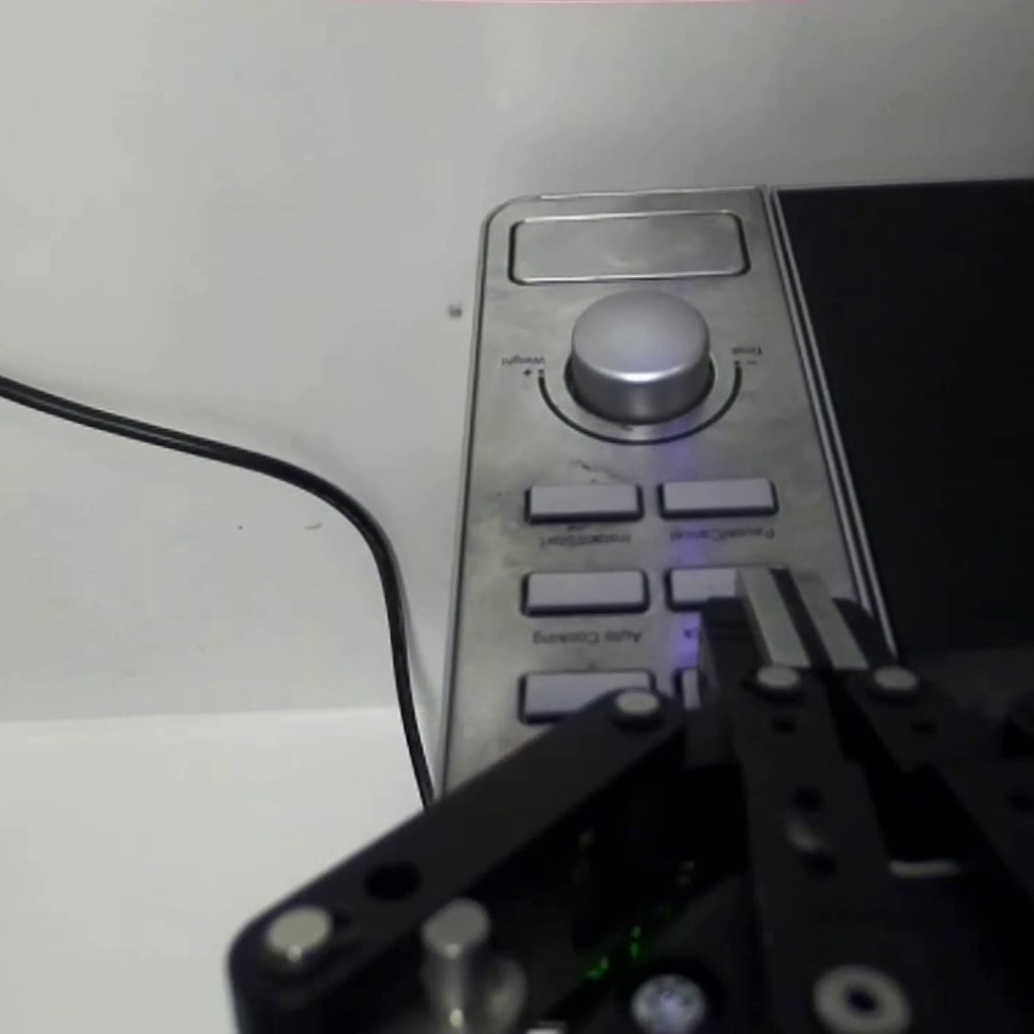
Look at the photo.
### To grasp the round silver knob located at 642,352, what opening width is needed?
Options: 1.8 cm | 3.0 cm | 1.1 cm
3.0 cm

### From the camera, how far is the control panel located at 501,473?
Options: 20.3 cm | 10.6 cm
20.3 cm

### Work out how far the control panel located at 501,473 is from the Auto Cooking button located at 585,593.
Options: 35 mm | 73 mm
35 mm

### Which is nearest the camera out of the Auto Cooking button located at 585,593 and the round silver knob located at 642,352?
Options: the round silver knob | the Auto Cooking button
the Auto Cooking button

